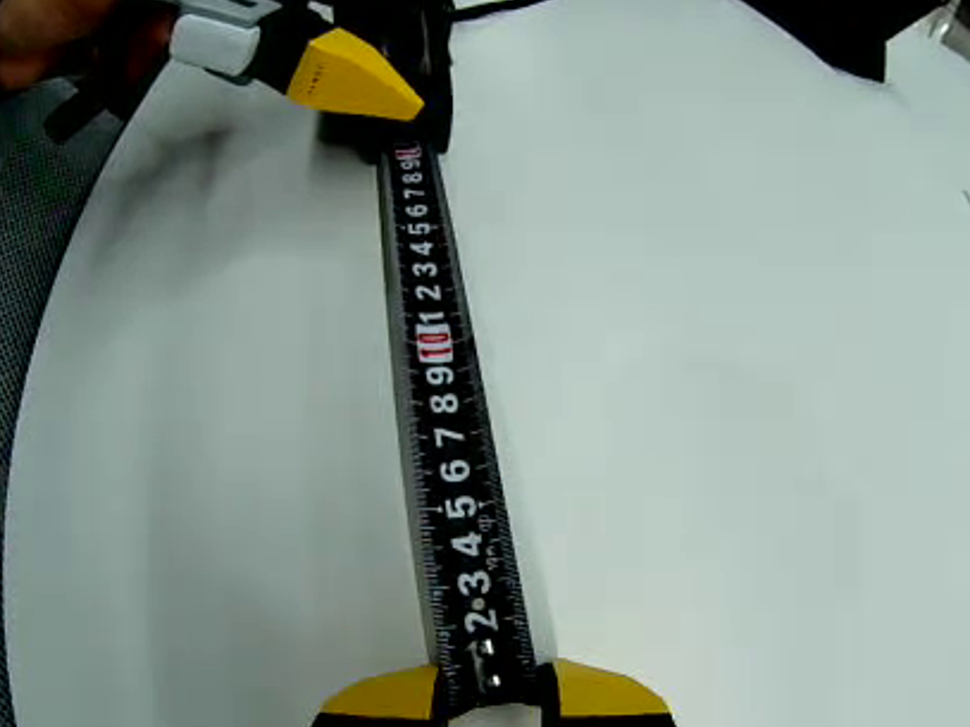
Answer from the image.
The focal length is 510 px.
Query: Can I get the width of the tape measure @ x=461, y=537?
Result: Looks like 2.1 centimetres.
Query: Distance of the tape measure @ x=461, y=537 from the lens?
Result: 11.7 centimetres, roughly.
